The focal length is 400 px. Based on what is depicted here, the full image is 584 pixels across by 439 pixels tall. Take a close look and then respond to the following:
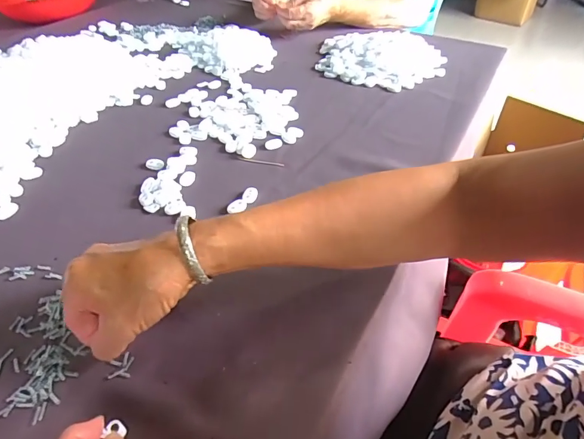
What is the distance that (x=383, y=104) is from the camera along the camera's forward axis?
1.965 feet

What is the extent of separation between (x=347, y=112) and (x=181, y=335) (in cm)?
39.8

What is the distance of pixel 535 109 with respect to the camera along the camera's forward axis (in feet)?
3.47

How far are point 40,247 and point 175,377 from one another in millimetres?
208

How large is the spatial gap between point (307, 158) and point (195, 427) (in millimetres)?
324

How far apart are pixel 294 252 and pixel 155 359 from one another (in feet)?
0.46

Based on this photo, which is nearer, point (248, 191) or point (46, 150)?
point (248, 191)

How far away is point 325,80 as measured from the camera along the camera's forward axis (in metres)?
0.66

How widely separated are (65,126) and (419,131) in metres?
0.50

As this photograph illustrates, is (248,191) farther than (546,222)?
Yes

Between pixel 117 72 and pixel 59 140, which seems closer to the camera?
pixel 59 140

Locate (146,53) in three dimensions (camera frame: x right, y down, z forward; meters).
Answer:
(-0.277, -0.318, 0.751)

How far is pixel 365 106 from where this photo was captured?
599 mm

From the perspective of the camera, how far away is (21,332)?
0.35m

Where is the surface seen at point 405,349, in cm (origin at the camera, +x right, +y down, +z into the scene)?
(11.2, 12.5, 39.4)

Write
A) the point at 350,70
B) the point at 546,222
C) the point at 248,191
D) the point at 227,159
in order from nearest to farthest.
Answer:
the point at 546,222 → the point at 248,191 → the point at 227,159 → the point at 350,70

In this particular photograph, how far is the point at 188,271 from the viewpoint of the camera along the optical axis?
28.5 cm

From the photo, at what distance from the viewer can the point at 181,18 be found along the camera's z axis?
3.239 ft

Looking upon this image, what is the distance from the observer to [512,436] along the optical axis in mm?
272

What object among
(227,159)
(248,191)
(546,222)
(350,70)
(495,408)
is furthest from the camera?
(350,70)

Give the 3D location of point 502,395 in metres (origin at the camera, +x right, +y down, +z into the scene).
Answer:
(0.165, 0.136, 0.315)

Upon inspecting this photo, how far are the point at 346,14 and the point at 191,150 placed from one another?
19.35 inches

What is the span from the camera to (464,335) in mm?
455
